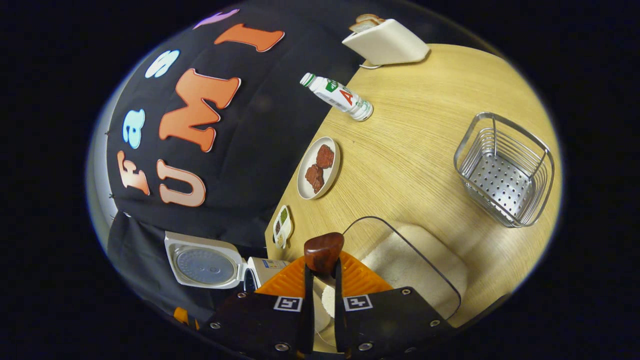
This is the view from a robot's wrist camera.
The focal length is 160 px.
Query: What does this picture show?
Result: A fisheye view from a gripper shows a light wooden table with a bottle, a plate of reddish-brown food, a metal basket and other items, beside a dark cloth with colourful letters.
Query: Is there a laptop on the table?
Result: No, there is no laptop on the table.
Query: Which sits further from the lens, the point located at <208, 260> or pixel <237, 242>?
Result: Of the two, pixel <237, 242> and the point located at <208, 260>, the farther is pixel <237, 242>.
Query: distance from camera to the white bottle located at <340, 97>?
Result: The range from the camera to the white bottle located at <340, 97> is 30.6 cm.
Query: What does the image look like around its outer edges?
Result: Dark, with a round fisheye border
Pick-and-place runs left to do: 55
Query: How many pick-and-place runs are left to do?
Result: 55 runs
